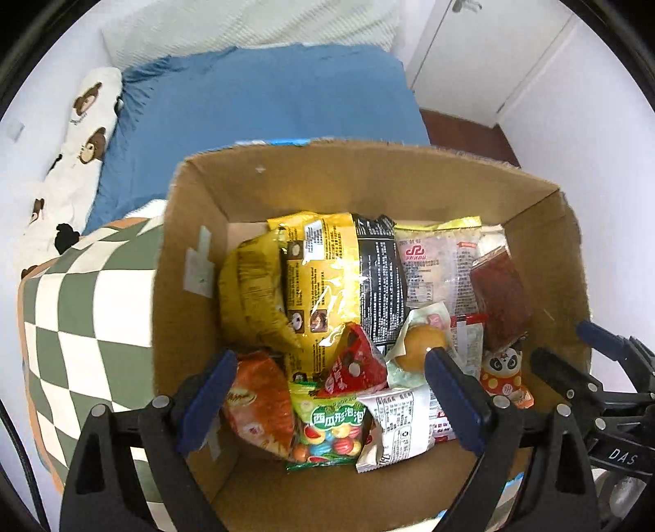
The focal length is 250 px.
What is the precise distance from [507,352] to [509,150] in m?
2.135

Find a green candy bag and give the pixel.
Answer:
[328, 430]

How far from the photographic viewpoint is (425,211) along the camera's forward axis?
0.228 meters

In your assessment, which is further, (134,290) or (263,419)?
(134,290)

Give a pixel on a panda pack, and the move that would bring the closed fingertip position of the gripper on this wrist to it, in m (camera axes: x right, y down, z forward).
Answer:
[506,377], offset (0.174, 0.064, 0.059)

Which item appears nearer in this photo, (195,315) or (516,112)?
(195,315)

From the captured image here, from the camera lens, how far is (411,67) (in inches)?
43.30

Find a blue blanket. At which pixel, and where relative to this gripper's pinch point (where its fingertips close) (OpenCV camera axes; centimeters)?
[266, 98], offset (-22.7, -67.4, 58.8)

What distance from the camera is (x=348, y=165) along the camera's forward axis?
0.158 metres

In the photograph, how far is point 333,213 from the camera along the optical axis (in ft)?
0.730

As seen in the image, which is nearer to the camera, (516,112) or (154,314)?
(154,314)

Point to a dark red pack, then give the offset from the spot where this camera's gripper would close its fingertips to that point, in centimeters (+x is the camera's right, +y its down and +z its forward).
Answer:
[500, 299], offset (16.1, -1.4, 6.8)

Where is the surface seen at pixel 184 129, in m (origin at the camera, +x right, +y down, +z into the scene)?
(-0.507, -0.515, 0.656)

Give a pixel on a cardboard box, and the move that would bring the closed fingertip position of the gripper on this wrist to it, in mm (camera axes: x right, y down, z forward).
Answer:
(369, 172), offset (28, -109, 37)

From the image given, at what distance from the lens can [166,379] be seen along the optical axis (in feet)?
0.380

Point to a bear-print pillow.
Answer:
[82, 135]

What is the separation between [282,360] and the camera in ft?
0.619

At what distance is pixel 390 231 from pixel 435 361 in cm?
13.5

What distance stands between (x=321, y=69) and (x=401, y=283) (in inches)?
41.08

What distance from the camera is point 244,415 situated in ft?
0.474

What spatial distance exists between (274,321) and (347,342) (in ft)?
0.177

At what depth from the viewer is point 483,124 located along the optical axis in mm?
1542

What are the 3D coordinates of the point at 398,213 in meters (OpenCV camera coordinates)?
(0.065, -0.061, 0.230)
